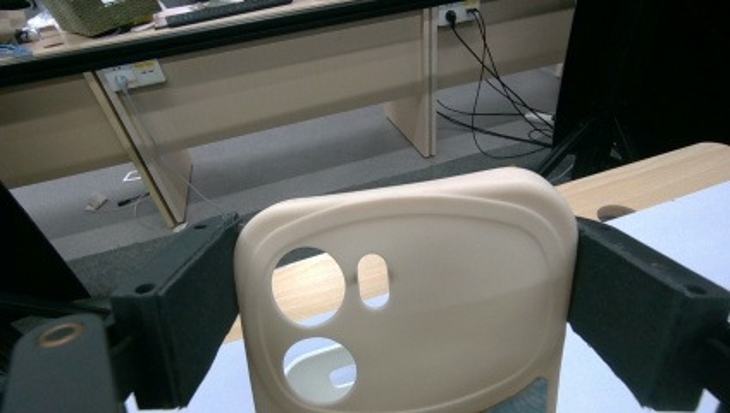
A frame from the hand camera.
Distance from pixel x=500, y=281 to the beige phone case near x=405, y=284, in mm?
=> 22 mm
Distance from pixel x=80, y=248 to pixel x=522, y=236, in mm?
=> 1920 mm
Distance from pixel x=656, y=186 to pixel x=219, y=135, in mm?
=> 1416 mm
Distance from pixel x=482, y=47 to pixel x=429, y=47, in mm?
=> 228 mm
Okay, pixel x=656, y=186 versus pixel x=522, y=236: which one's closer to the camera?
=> pixel x=522, y=236
